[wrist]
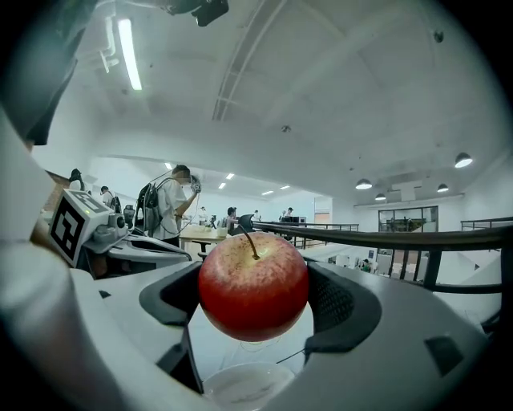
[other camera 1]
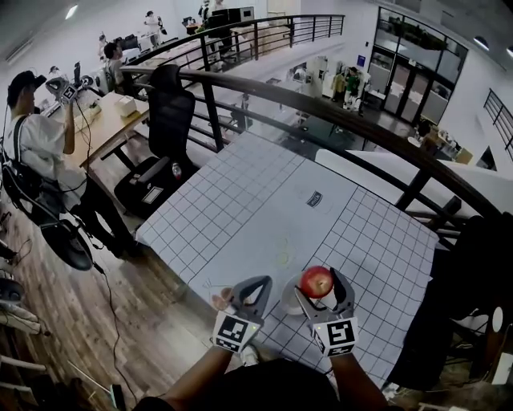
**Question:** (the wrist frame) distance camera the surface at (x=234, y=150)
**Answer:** 2.77 m

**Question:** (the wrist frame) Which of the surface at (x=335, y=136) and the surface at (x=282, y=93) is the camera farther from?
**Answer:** The surface at (x=335, y=136)

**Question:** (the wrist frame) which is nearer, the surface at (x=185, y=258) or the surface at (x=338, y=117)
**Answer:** The surface at (x=185, y=258)

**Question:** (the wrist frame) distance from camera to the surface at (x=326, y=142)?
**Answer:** 2.92 m

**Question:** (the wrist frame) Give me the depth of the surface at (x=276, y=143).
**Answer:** 3.18 m

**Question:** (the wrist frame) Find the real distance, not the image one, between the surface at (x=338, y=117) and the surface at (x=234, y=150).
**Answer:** 2.58 m

